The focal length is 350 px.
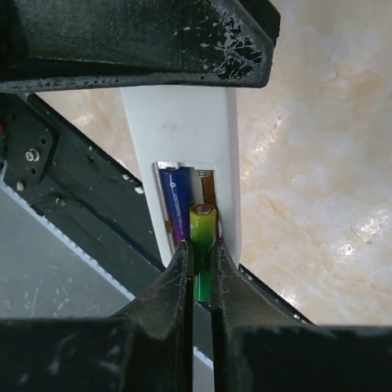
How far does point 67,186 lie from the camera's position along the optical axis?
372 millimetres

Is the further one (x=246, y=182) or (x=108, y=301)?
(x=108, y=301)

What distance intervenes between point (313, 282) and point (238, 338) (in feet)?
0.927

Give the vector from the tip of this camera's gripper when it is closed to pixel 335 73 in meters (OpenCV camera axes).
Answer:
(0.089, -0.104, 0.083)

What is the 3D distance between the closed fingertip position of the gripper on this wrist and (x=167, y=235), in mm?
17

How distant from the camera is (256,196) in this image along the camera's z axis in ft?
0.949

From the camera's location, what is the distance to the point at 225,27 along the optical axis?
87 millimetres

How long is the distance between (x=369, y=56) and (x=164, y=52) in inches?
7.15

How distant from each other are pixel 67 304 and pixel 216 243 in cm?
37.1

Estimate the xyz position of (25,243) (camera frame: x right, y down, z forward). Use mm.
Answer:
(-205, 57, 436)

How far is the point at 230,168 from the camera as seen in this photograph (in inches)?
4.87

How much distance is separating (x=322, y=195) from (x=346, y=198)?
0.058ft

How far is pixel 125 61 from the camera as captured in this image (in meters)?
0.096

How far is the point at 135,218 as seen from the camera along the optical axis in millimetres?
352

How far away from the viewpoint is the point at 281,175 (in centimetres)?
27.4

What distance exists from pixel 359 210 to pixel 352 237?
24 mm

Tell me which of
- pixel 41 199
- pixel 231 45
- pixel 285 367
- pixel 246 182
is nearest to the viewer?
pixel 285 367

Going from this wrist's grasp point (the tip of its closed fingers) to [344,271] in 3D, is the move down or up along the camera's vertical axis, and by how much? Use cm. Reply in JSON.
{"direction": "down", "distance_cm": 4.0}

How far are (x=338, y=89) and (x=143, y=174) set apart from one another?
0.168 metres

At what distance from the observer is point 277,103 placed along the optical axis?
255mm

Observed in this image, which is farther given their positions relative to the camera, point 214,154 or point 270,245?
point 270,245

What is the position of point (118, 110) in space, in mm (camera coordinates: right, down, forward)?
(-68, -75, 316)

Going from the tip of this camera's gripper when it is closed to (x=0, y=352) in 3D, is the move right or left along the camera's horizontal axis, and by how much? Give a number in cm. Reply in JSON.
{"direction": "left", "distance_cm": 2.2}

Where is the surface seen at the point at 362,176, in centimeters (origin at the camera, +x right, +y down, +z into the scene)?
(12.0, -1.4, 24.8)

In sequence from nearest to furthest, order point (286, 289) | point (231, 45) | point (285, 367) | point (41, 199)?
1. point (285, 367)
2. point (231, 45)
3. point (286, 289)
4. point (41, 199)

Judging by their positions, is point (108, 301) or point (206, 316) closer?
point (206, 316)

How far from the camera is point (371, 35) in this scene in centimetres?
21.5
